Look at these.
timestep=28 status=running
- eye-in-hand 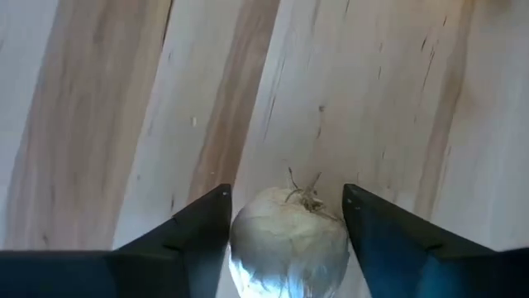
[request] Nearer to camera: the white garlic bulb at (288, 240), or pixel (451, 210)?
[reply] the white garlic bulb at (288, 240)
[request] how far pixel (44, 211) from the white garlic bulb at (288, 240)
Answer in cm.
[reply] 10.0 centimetres
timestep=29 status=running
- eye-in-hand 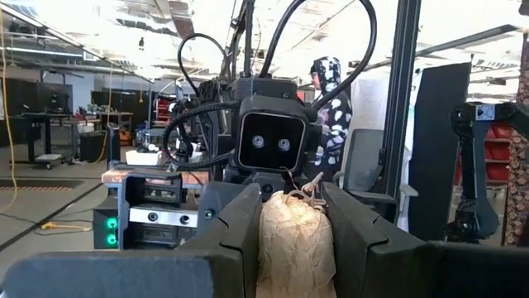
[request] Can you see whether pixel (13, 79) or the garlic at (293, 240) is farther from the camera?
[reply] pixel (13, 79)
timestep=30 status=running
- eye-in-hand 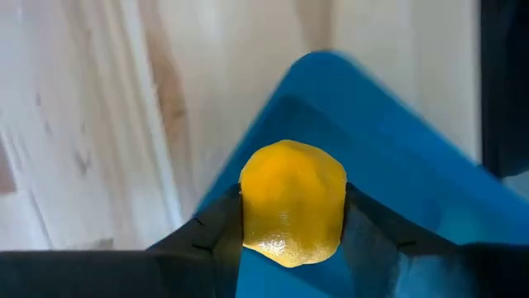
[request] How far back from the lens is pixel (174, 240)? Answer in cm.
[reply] 6.2 centimetres
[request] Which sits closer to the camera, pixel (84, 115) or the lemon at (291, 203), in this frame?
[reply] the lemon at (291, 203)
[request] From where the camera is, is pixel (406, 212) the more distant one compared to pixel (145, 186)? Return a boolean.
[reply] true
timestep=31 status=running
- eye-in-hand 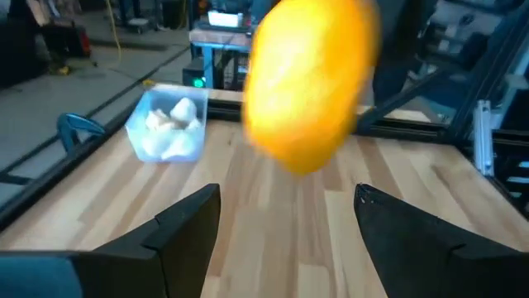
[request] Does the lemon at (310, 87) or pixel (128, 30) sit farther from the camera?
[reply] pixel (128, 30)
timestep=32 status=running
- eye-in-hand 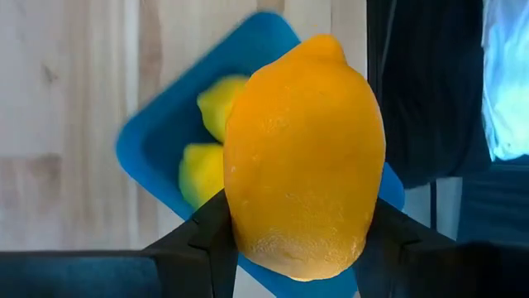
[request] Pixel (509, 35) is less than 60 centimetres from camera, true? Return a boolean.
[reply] true
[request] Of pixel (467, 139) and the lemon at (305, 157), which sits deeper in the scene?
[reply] pixel (467, 139)
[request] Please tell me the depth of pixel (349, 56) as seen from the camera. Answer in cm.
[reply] 28.8 centimetres
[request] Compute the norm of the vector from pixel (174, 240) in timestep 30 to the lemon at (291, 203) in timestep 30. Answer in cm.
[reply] 4.2 centimetres
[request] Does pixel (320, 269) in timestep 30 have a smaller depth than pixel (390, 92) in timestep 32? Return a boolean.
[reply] true
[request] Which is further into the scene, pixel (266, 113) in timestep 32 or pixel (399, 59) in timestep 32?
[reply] pixel (399, 59) in timestep 32
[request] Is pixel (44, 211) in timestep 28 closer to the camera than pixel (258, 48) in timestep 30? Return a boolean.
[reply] true
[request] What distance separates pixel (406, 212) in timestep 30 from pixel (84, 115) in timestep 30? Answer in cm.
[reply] 23.1 centimetres
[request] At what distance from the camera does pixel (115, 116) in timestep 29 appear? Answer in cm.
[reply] 499.8 centimetres
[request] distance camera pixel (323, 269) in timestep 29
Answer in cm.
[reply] 8.6 centimetres
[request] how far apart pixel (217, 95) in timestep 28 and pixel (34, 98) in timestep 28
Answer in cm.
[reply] 7.3 centimetres
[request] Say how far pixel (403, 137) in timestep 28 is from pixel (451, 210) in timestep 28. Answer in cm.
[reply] 4.6 centimetres
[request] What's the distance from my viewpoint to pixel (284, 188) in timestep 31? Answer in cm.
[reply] 43.5 centimetres
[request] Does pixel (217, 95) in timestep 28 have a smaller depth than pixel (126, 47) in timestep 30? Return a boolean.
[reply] true
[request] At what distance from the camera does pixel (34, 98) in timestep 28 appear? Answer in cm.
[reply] 10.7 centimetres
